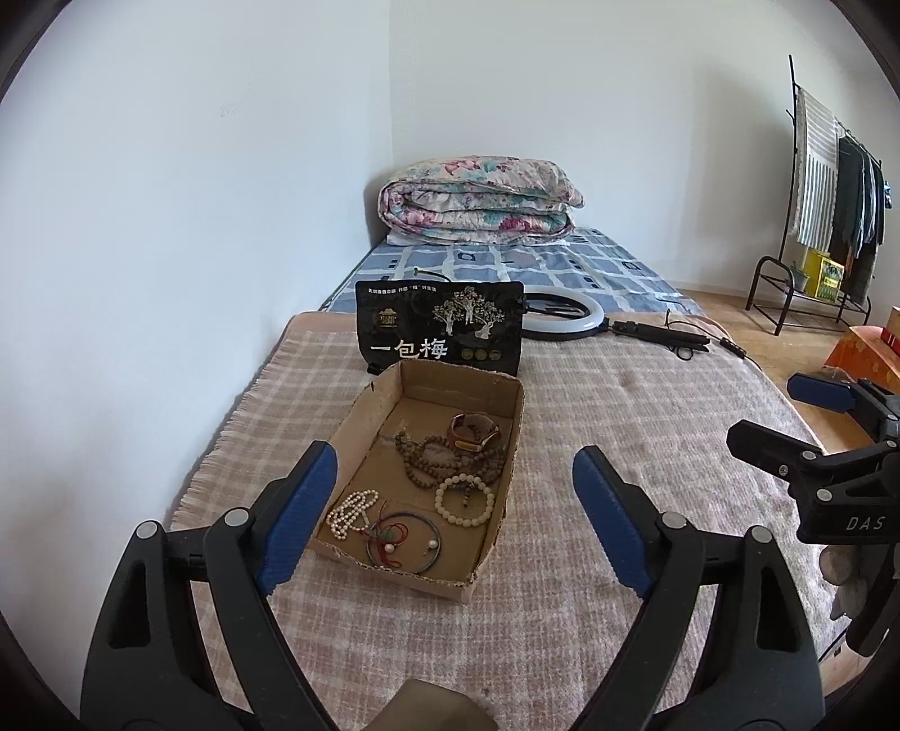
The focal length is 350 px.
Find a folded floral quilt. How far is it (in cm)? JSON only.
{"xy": [478, 200], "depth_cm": 114.8}
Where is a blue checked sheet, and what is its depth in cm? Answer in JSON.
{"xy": [539, 264], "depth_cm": 104.0}
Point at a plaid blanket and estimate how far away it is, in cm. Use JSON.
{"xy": [619, 405], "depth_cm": 44.8}
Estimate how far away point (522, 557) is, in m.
0.28
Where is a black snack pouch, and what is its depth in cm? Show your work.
Location: (442, 329)
Edges: (356, 326), (521, 328)
Size in the image = √((521 − 356)² + (328 − 326)²) = 165 px
Real size ≈ 23.5 cm
Depth = focal length × real size ÷ size in the image = 350 × 23.5 ÷ 165 = 49.8 cm
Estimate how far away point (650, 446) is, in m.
0.38
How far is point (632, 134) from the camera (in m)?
1.33
